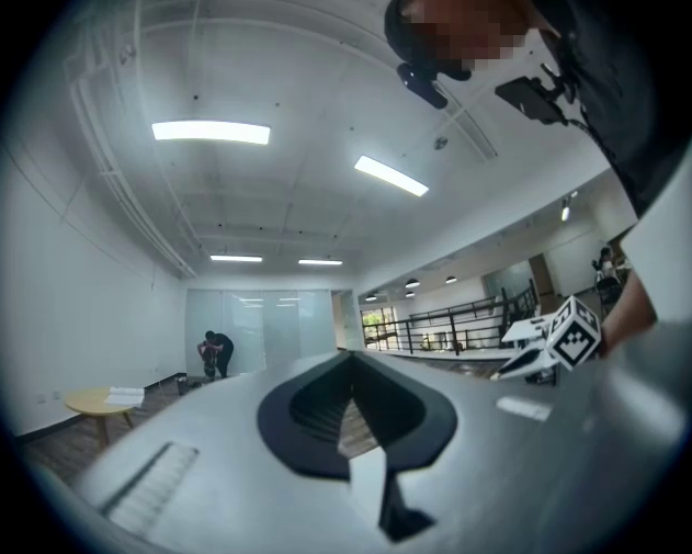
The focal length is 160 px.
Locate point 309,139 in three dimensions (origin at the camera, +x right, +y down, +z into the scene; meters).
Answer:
(-0.504, -1.896, 1.881)

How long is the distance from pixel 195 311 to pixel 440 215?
6.057 metres

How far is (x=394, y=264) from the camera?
4.125m

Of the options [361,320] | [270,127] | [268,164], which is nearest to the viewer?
[270,127]

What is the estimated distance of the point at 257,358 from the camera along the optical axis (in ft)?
12.059

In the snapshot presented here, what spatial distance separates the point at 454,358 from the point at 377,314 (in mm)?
2834

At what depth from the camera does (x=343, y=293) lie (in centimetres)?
589.2

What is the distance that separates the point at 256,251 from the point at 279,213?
1643 millimetres

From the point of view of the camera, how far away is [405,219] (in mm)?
3763

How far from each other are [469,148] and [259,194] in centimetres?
374.5

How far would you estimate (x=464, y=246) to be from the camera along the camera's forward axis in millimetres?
2539

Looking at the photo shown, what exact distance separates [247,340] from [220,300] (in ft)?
4.099

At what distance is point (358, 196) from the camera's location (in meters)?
3.189

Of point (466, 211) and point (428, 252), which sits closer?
point (466, 211)

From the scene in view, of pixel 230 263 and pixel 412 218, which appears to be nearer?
pixel 412 218

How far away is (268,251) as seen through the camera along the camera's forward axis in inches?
176.50

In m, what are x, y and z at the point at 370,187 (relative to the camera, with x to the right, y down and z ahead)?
(0.466, -1.748, 2.968)

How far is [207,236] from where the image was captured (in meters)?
3.108

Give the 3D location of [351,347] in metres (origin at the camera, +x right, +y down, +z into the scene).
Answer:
(0.185, 2.405, 5.425)

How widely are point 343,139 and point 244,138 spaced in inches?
57.27

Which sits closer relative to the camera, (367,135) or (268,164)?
(367,135)

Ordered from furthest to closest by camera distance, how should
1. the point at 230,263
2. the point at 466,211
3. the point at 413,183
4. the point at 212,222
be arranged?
the point at 230,263
the point at 212,222
the point at 466,211
the point at 413,183

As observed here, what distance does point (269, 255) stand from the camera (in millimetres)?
4618
